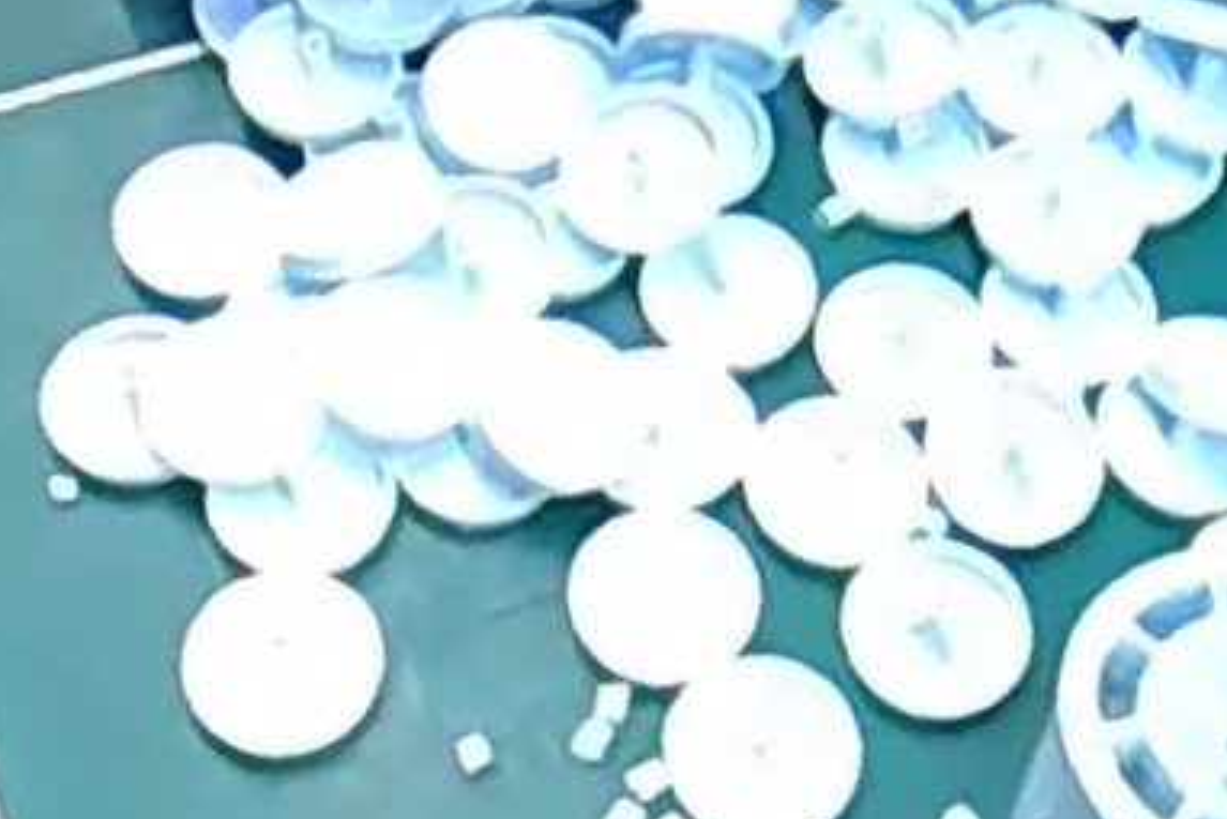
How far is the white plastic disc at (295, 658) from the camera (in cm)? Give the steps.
Edge pixels: (178, 669), (387, 669)
True size ≈ 3.4 cm
Apparent size = 387 − 178 = 209 px
Focal length ≈ 2450 px
Depth = focal length × true size ÷ apparent size = 2450 × 3.4 ÷ 209 = 39.9 cm
